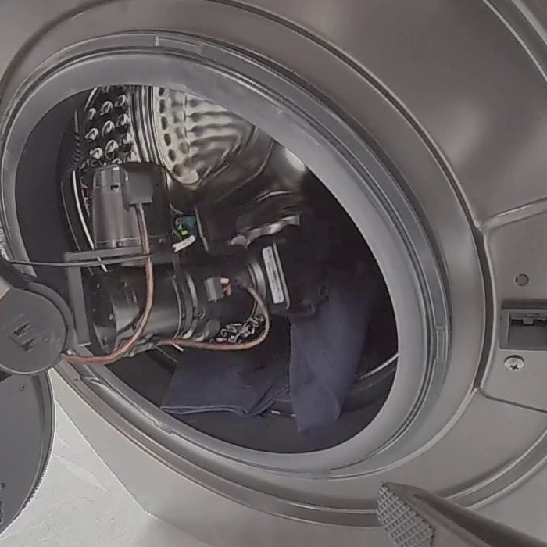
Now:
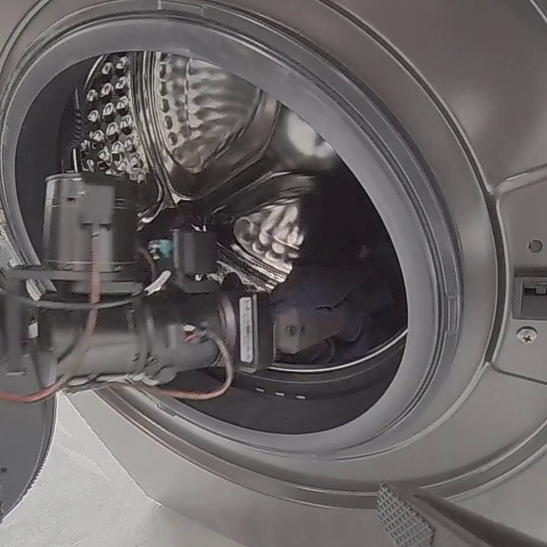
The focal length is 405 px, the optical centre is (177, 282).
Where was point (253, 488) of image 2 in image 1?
[249, 504]
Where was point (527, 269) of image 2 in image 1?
[514, 302]
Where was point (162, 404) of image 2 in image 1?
[158, 422]
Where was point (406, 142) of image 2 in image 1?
[396, 179]
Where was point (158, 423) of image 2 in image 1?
[155, 439]
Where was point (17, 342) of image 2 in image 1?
moved
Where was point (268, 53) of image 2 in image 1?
[262, 91]
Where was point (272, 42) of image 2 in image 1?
[266, 81]
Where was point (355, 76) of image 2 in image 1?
[347, 115]
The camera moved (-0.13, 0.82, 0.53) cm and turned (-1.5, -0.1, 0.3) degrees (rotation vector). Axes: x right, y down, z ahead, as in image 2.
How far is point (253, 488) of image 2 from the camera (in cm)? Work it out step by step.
Same point in image 1: (249, 504)
Lens distortion: too large to triangulate
Estimated depth ~ 36.1 cm
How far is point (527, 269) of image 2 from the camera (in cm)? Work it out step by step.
Same point in image 1: (514, 302)
Lens distortion: too large to triangulate
Estimated depth ~ 12.3 cm
